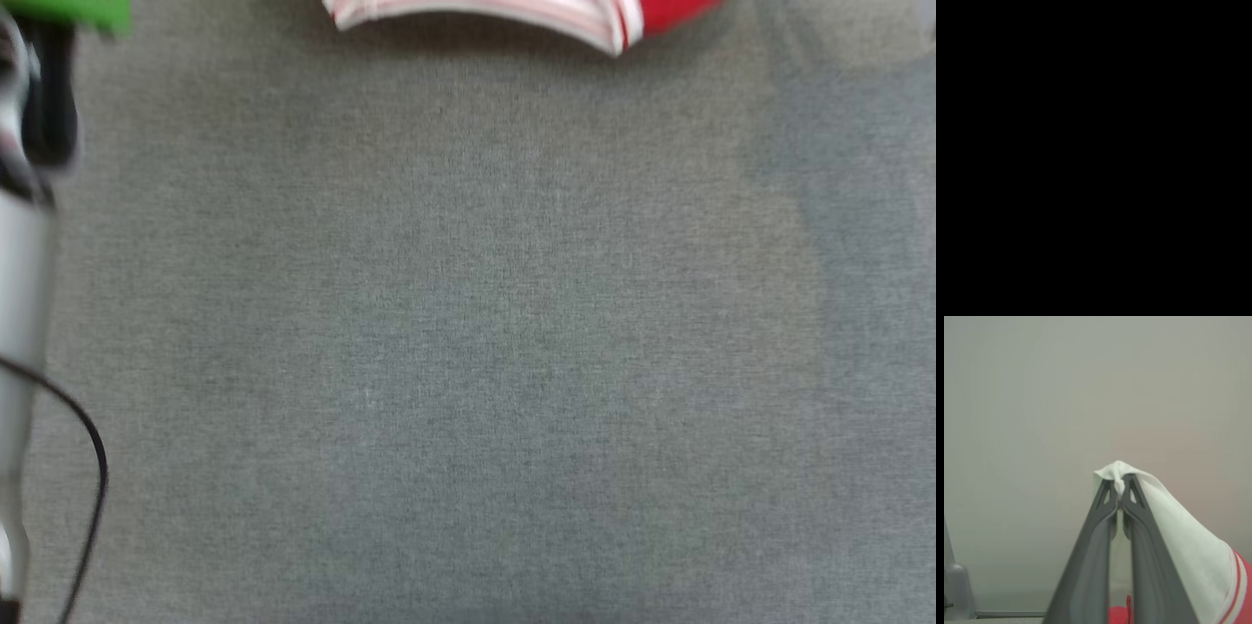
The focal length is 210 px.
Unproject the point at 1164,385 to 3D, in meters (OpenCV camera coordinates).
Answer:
(0.118, -0.149, 0.357)

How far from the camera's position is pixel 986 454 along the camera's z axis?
0.395 meters

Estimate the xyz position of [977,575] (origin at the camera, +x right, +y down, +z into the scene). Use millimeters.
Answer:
(-278, 245, 499)

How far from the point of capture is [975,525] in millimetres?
450

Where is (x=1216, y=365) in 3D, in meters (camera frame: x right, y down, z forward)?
(0.210, -0.185, 0.346)

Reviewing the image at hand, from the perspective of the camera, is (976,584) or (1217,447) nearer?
(1217,447)

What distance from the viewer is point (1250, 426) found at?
1.268ft

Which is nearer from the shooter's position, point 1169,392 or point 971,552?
point 1169,392

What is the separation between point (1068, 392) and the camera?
35.8 cm

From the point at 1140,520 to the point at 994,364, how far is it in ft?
1.235

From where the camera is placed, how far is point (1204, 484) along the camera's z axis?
0.428 m

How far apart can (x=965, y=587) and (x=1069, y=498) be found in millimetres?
346

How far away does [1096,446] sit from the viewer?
39.2 cm

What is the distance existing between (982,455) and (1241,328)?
51.1cm

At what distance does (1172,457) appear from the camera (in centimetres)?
40.4

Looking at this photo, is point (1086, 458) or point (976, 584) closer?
point (1086, 458)

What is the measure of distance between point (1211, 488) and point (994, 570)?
522 millimetres

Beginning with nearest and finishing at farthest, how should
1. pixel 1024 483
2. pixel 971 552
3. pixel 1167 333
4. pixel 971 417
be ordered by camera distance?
pixel 1167 333 → pixel 971 417 → pixel 1024 483 → pixel 971 552

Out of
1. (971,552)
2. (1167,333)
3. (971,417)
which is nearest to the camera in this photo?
(1167,333)

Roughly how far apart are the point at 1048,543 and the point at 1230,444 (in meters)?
0.434

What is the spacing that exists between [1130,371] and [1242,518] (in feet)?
1.360

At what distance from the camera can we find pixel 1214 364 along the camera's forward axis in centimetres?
34.5

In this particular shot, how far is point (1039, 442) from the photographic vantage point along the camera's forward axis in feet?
1.270
